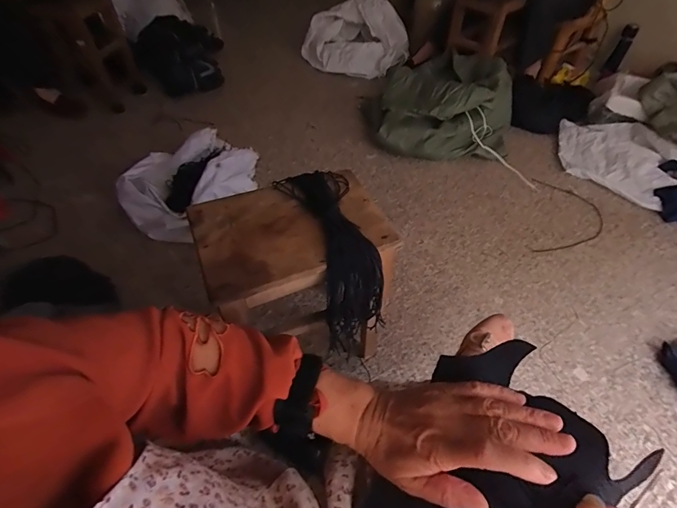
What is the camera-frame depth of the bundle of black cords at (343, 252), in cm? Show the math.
Edges: (298, 174), (358, 349)
Actual size parallel to the image plane ≈ 35.7 cm
Apparent size = √((358 − 298)² + (349 − 174)²) = 185 px
Focal length ≈ 370 px
Depth = focal length × actual size ÷ apparent size = 370 × 35.7 ÷ 185 = 71.4 cm
